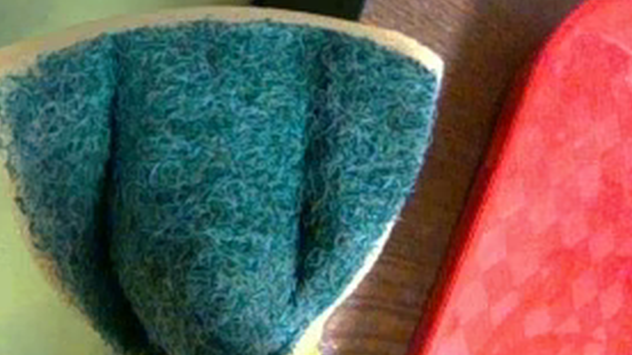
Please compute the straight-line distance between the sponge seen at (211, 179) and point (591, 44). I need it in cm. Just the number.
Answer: 21.2
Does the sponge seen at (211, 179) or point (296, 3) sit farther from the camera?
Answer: point (296, 3)
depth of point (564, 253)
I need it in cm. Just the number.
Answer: 27.4
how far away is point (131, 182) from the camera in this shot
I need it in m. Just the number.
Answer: 0.083
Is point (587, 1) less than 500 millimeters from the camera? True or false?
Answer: True.
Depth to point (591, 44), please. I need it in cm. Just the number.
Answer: 26.2
